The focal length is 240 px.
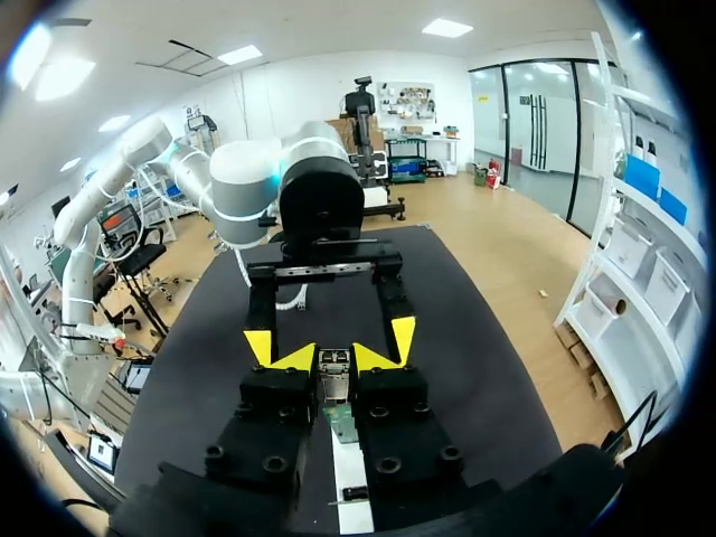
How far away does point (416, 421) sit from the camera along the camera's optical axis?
61mm

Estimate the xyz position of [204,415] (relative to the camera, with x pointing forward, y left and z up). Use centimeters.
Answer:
(26.1, 21.8, -24.1)

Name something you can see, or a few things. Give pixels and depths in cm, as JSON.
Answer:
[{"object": "module", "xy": [333, 374], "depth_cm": 11.2}]

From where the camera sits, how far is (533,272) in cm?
144.7

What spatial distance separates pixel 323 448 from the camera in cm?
22.7

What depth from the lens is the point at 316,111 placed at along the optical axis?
3.206 meters

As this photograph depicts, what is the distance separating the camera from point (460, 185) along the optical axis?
10.900 ft

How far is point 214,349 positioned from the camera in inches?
14.90

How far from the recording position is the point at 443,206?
8.725 ft

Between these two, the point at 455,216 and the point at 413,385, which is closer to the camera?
the point at 413,385

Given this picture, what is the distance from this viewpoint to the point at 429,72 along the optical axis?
292.3 cm

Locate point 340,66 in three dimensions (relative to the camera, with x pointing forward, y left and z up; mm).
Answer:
(2835, 57, 3122)

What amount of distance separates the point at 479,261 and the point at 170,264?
329.0 centimetres

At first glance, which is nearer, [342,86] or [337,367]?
[337,367]

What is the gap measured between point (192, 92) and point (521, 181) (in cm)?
590.1

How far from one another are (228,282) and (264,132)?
3629 millimetres

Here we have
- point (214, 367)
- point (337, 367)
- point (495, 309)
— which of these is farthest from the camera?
point (495, 309)

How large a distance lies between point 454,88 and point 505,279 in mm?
3720
